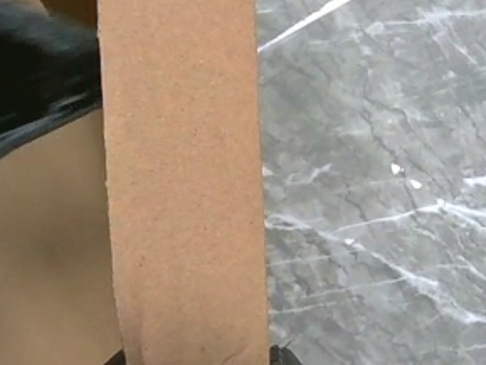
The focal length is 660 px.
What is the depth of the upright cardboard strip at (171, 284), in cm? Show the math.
Physical size: about 2.8 cm
Opposite edges: (113, 288), (264, 280)
Apparent size = sqrt((264 - 113)^2 + (288 - 280)^2) = 151 px
Distance = focal length * physical size / apparent size = 660 * 2.8 / 151 = 12.2 cm
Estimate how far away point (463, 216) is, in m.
0.276
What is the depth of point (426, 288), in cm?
27.4
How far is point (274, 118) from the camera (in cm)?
26.2
